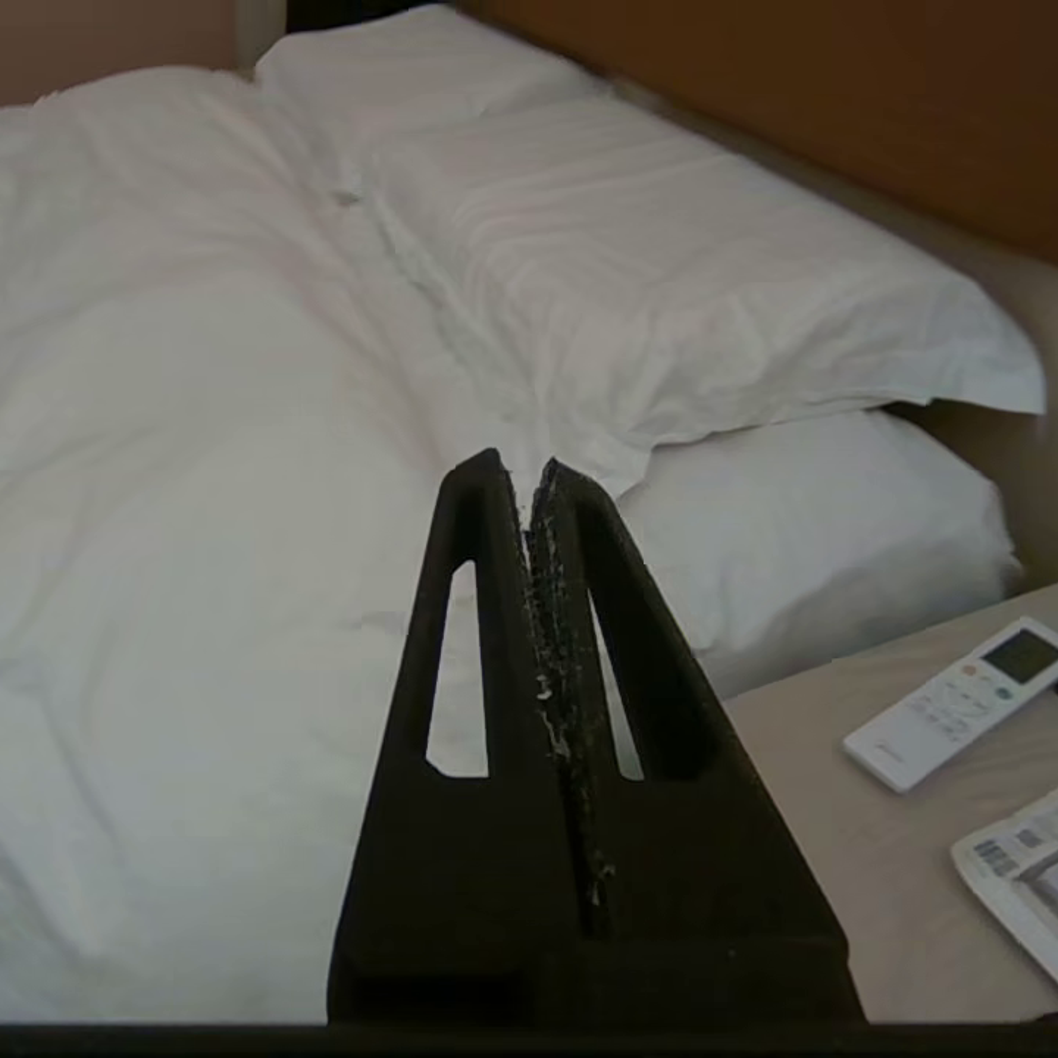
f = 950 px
A card covers exactly one half of the image, left or right. Which half must it be if the white remote is hidden? -> right
Left or right: which direction should I push the white remote to close its gap with the photo's centre line? -> left
